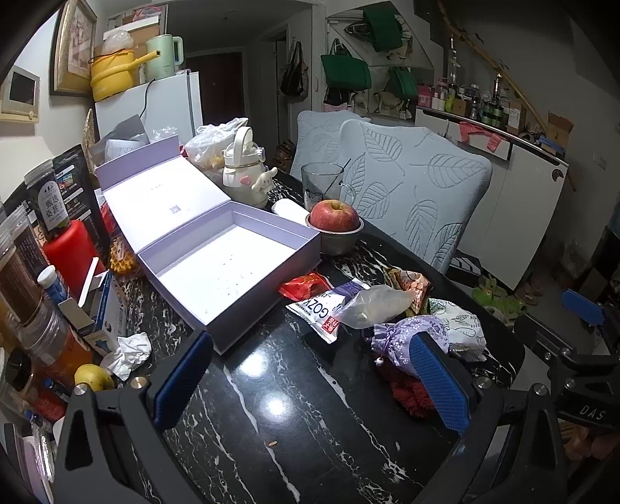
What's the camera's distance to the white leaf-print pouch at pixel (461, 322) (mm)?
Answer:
roughly 236 millimetres
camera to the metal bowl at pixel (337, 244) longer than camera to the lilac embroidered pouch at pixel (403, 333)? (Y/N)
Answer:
Y
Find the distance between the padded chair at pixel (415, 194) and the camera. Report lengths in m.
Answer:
roughly 0.514 metres
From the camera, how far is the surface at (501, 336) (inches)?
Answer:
roughly 10.2 inches
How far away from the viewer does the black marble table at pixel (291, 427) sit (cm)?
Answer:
roughly 19.6 centimetres
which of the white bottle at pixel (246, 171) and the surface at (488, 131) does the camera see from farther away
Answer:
the surface at (488, 131)
